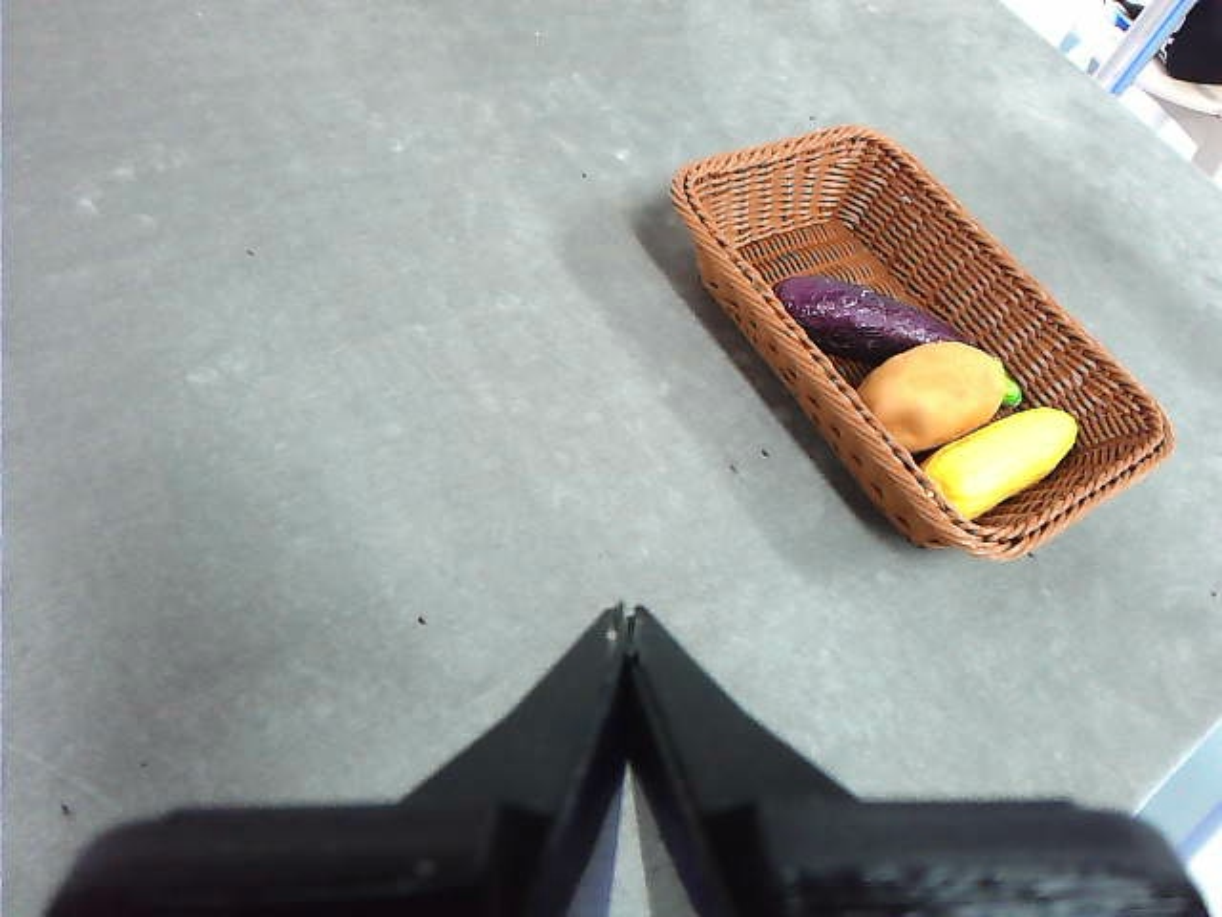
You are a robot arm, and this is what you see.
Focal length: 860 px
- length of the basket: 12 inches
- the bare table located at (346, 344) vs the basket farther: the basket
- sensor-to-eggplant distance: 20 inches
